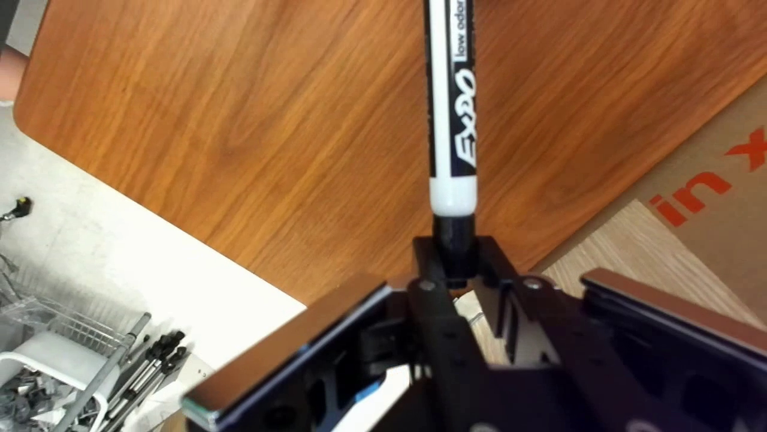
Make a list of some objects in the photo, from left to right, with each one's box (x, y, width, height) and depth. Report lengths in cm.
wire basket: [0, 296, 129, 61], 121.5 cm
white plastic bin: [0, 331, 120, 101], 118.5 cm
brown cardboard box: [538, 79, 229, 243], 22.7 cm

